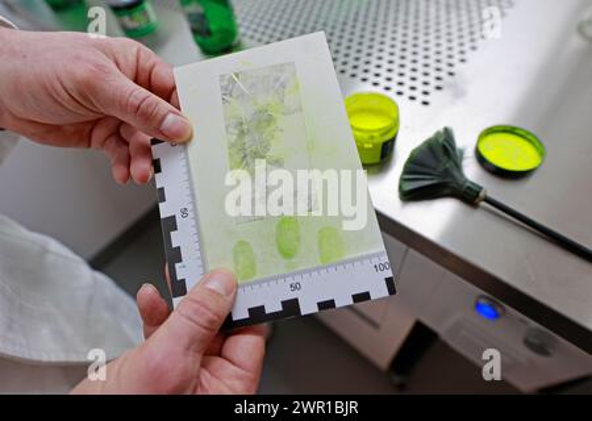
Relative to the camera, the black and white scale ruler sits at a depth of 25.0 cm.
The estimated length of the black and white scale ruler is 13.8 cm.
